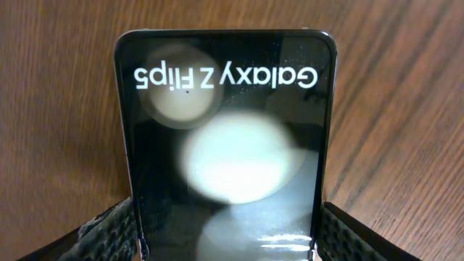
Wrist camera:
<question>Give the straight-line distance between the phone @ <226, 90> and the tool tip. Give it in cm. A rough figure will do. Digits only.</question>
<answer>5</answer>
